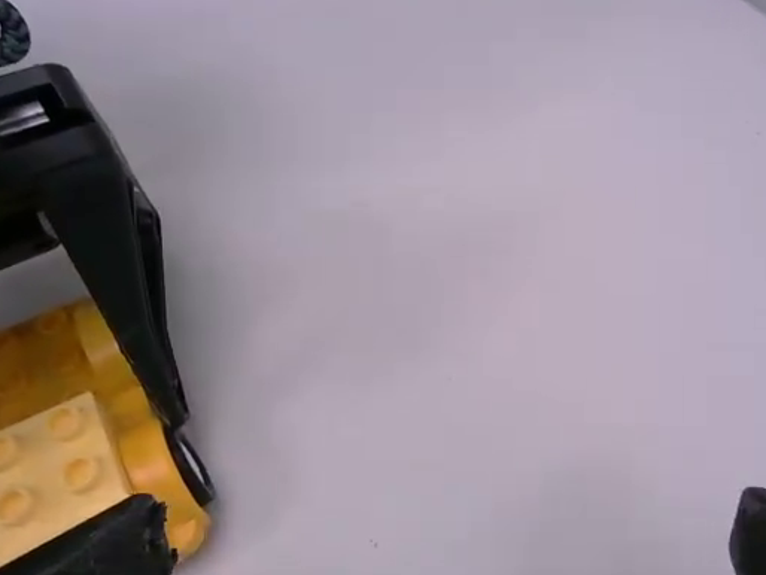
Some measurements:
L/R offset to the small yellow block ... left: 10 cm
